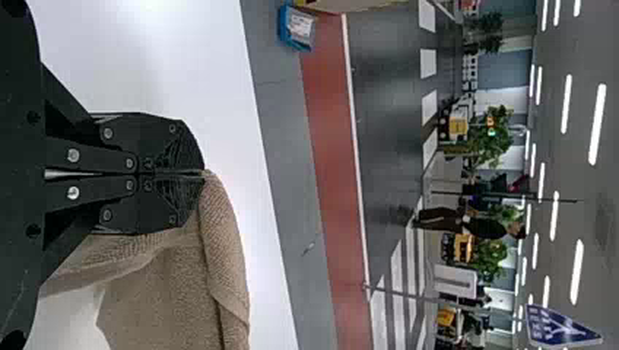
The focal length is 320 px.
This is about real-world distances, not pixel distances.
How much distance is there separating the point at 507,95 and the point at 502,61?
1405mm

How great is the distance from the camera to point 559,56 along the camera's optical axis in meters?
7.619

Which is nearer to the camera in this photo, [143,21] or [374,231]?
[143,21]

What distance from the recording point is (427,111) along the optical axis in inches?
265.99

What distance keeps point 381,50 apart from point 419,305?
17.622ft

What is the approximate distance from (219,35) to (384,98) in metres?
3.788

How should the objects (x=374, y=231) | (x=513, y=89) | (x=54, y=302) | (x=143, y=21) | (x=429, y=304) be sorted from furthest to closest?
1. (x=513, y=89)
2. (x=429, y=304)
3. (x=374, y=231)
4. (x=143, y=21)
5. (x=54, y=302)

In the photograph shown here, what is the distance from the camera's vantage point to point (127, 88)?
1.247 ft

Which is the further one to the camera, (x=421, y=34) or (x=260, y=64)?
(x=421, y=34)

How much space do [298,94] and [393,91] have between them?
2592mm

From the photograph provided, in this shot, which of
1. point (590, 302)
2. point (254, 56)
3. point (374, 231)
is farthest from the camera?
point (590, 302)

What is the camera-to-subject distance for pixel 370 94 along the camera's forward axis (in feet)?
11.665

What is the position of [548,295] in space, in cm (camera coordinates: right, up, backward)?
(595.8, -304.5, -781.5)

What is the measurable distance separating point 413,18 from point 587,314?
5654 millimetres

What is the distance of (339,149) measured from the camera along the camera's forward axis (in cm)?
285.9

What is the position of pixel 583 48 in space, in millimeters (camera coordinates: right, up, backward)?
(5063, 2316, -5798)

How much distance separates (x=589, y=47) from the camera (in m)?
5.481

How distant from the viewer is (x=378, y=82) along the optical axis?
3826 mm

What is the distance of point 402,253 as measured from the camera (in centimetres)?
514.5

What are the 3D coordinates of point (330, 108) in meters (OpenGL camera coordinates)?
(0.177, 0.550, -2.674)

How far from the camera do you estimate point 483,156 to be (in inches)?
320.70

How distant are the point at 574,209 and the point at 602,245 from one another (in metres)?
1.708

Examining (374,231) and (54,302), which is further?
(374,231)
